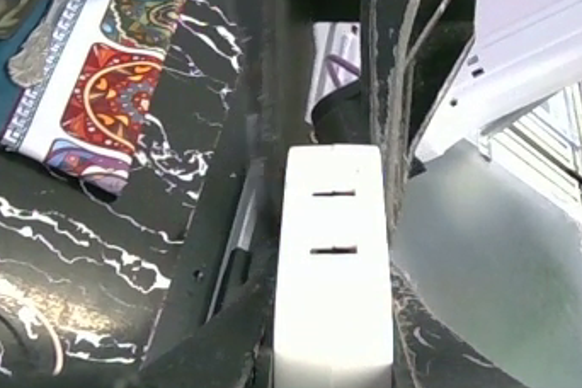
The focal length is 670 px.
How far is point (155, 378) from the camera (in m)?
0.081
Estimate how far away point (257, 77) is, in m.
0.140
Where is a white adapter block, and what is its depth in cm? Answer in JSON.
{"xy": [332, 310], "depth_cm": 9.5}
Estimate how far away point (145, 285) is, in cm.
46.5
